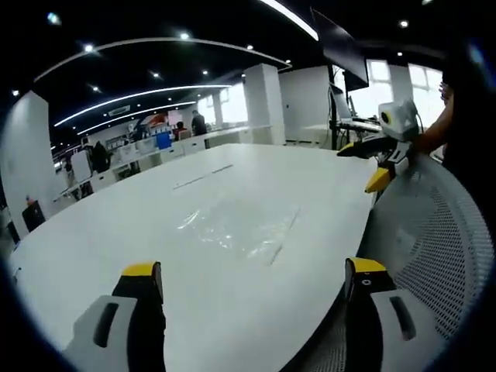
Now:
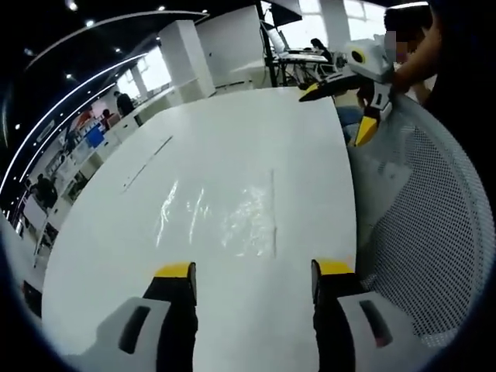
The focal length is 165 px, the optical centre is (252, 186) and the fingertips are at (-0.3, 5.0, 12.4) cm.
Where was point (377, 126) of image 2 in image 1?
[391, 178]
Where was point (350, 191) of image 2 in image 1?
[358, 237]
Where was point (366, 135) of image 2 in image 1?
[378, 182]
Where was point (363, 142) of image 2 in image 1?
[373, 188]
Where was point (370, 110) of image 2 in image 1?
[386, 163]
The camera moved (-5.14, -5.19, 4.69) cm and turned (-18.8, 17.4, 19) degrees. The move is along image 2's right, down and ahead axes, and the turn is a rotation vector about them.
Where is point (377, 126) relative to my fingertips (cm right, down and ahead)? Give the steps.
In image 1: (391, 178)
Lens distortion: large, but it mostly cancels out here
With the camera's turn undone = (391, 178) rotated by (18.8, -17.4, -19) degrees = (314, 93)
Disparity in x = 314 - 377 = -63 px
Pixels from centre = 314 - 252 = 62 px
Depth = (focal length * move right - pixels from centre * move ahead) / disparity = (165 * (-5.14) - 62 * 4.69) / (-63) = (-848.1 - 290.78) / (-63) = -1138.88 / (-63) = 18.1 cm
Right of the camera: about 18.6 cm
Down from the camera: about -9.0 cm
Offset = (right, down, depth) - fingertips = (18.6, -9.0, 18.1) - (-0.3, 5.0, 12.4) = (18.9, -14.0, 5.7) cm
Would the fingertips close on that exact spot? no
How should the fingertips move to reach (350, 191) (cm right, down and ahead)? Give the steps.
In image 1: (358, 237)
Lens distortion: too large to triangulate
Depth: about 24.2 cm
Right of the camera: about 16.4 cm
Down from the camera: about 0.7 cm
Offset = (right, down, depth) - fingertips = (16.4, 0.7, 24.2) - (-0.3, 5.0, 12.4) = (16.7, -4.3, 11.8) cm
Would the fingertips close on that exact spot? no
